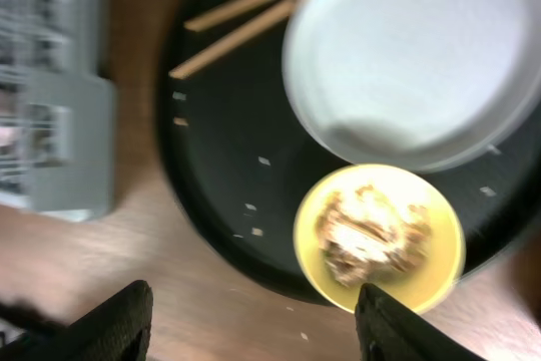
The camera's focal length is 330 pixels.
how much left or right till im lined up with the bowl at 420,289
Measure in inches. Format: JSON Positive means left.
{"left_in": -5}
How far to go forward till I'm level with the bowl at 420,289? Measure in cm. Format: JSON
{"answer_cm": 13}
